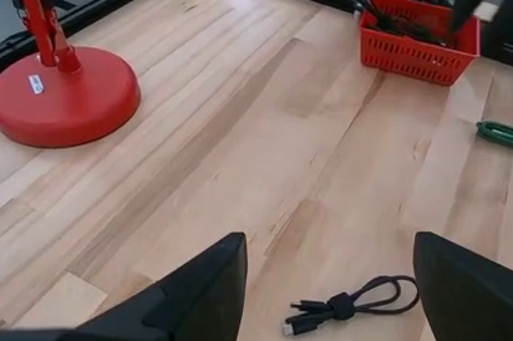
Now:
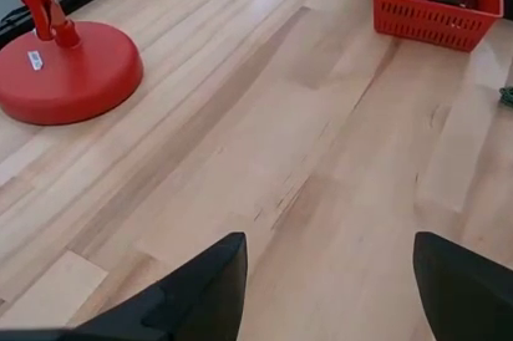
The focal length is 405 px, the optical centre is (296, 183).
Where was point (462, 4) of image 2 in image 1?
[443, 43]
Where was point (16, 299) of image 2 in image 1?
[17, 320]
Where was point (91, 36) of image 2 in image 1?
[91, 62]
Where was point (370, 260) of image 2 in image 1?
[357, 284]
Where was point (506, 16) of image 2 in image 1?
[482, 55]
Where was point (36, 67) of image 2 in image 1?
[37, 91]
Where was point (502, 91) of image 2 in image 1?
[478, 125]
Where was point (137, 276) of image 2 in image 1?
hidden
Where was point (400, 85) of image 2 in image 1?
[385, 116]
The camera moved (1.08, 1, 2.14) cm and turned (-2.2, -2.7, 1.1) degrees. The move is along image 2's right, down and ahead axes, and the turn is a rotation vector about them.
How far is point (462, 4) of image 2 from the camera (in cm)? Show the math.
Same point in image 1: (443, 43)
Lens distortion: small
Without the rotation = (443, 43) rotated by (2.2, 2.7, -1.1) degrees = (464, 19)
Parallax in y = 19 − 4 = 15 px
Pixels from centre = 19 − 183 = -164 px
Depth = (focal length × move down − pixels from centre × move ahead) / parallax = (405 × 1 − (-164) × 2.14) / 15 = (405 − (-350.96)) / 15 = 755.96 / 15 = 50.4 cm
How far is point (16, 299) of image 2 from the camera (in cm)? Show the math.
Same point in image 1: (17, 320)
Lens distortion: small
Without the rotation = (17, 320) rotated by (2.2, 2.7, -1.1) degrees = (50, 304)
Parallax in x = 50 − 16 = 34 px
Pixels from centre = 50 − 296 = -246 px
Depth = (focal length × move right − pixels from centre × move ahead) / parallax = (405 × 1.08 − (-246) × 2.14) / 34 = (437.4 − (-526.44)) / 34 = 963.84 / 34 = 28.3 cm
